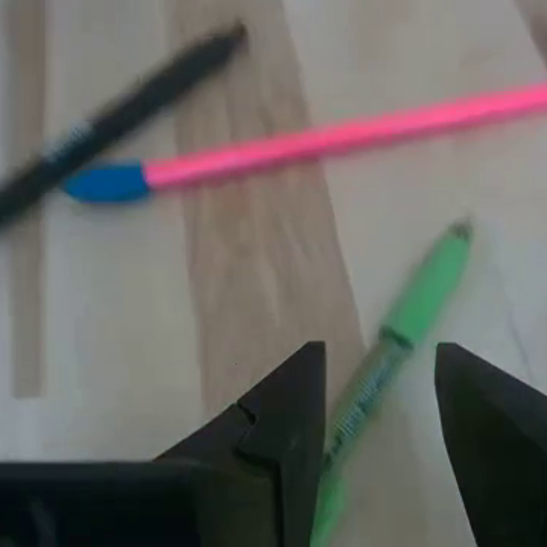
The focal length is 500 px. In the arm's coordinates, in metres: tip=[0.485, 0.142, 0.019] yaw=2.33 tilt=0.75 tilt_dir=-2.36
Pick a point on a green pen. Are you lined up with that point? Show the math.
Green pen: pixel (398, 342)
Spot straight below the gripper: (376, 382)
Offset right in the image ≈ 0.006 m
Offset up in the image ≈ 0.011 m
Image right, in the arm's axes = (cos(yaw), sin(yaw)) = (cos(2.33), sin(2.33)) = (-0.688, 0.725)
Image up, in the arm's axes = (-sin(yaw), cos(yaw)) = (-0.725, -0.688)
Move = offset right · image right + offset up · image up = 0.006 · (-0.688, 0.725) + 0.011 · (-0.725, -0.688) = (-0.012, -0.003) m
Goal = tip + move = (0.485, 0.142) + (-0.012, -0.003) = (0.473, 0.139) m
Length of the move = √((-0.012)² + (-0.003)²) = 0.012 m
Lined up (within 0.02 m)? 0.012 < 0.02, so yes
